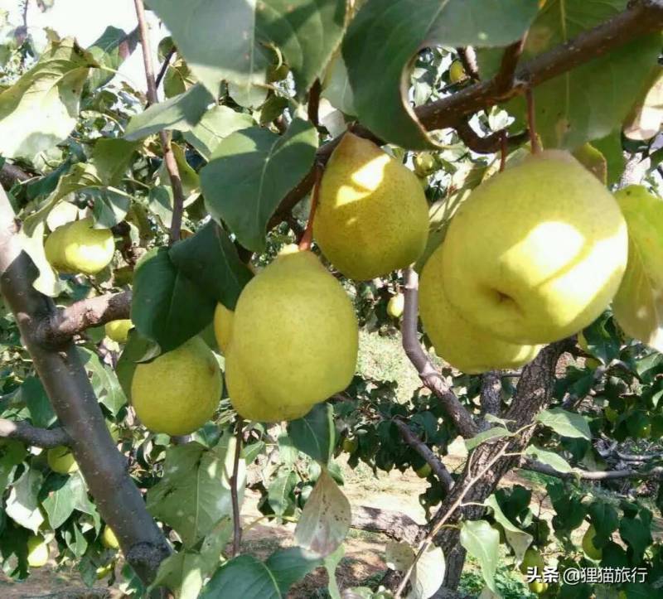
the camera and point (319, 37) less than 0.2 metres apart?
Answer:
No.
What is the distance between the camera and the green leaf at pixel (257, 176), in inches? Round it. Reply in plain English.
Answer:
The green leaf at pixel (257, 176) appears at a camera distance of 19 inches.
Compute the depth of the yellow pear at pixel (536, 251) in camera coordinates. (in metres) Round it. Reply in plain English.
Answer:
Measured from the camera, the yellow pear at pixel (536, 251) is 0.44 metres away.
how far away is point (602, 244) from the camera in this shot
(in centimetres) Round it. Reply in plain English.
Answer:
Point (602, 244) lies at roughly 44 centimetres from the camera.
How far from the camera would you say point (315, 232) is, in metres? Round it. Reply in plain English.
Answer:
Point (315, 232) is at a depth of 0.55 metres.
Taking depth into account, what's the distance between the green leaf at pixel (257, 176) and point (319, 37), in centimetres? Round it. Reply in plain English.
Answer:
From the green leaf at pixel (257, 176) to point (319, 37) it is 8 centimetres.
